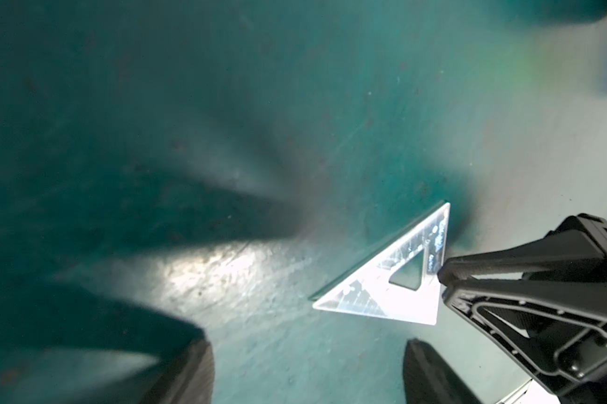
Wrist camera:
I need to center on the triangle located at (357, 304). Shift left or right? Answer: right
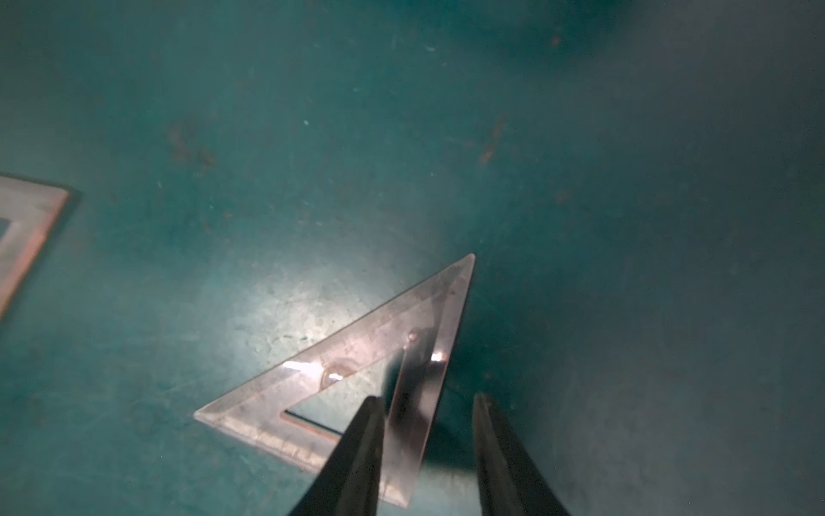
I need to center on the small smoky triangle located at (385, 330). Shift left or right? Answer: left
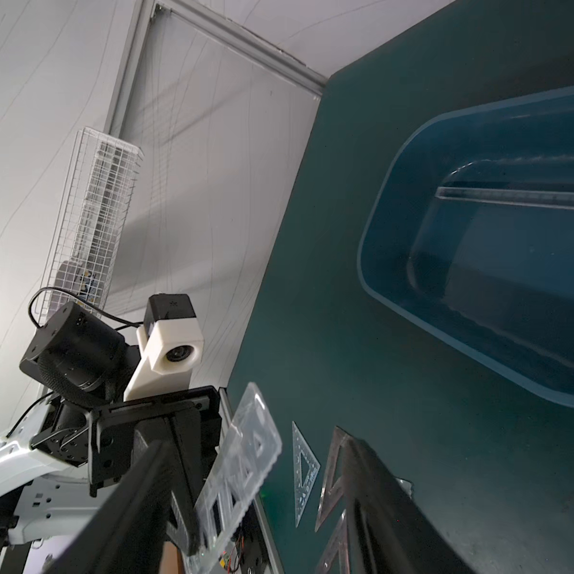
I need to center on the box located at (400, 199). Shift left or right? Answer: right
